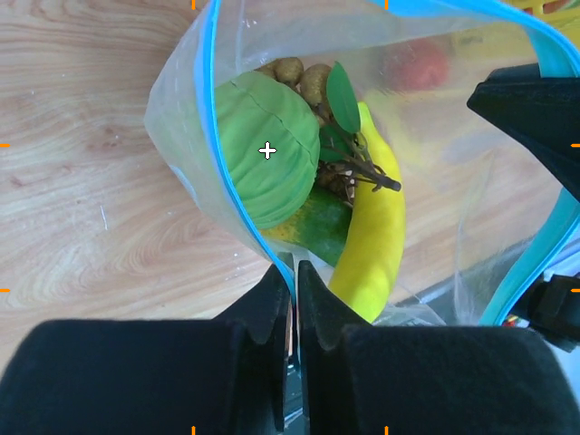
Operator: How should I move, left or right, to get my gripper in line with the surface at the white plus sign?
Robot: left
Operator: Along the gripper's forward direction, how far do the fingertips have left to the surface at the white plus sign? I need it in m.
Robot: 0.057
